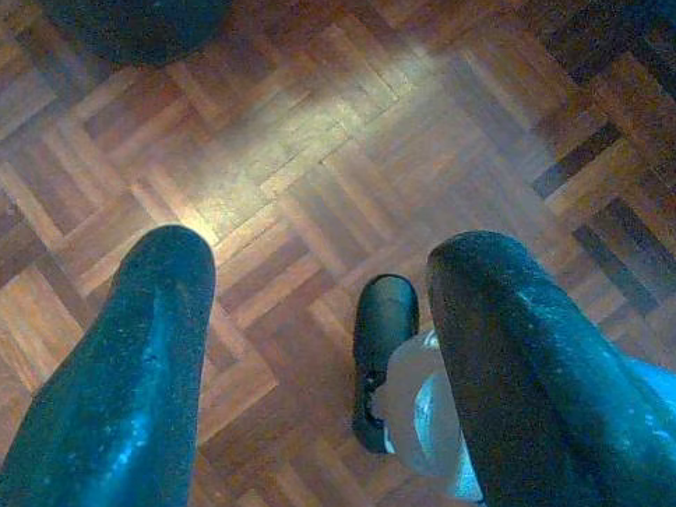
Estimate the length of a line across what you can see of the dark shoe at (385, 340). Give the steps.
True size ~ 19.0 cm
Opposite edges: (373, 451), (392, 276)
Size in pixels = sqrt((392 - 373)**2 + (451 - 276)**2) = 176 px
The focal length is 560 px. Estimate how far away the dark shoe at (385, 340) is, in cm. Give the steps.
Depth = focal length * true size / size in pixels = 560 * 19.0 / 176 = 60.5 cm
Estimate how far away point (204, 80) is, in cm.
69.6
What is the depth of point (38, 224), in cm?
69.7
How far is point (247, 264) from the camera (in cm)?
67.1
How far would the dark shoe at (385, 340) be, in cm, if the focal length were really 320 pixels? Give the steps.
Depth = focal length * true size / size in pixels = 320 * 19.0 / 176 = 34.5 cm
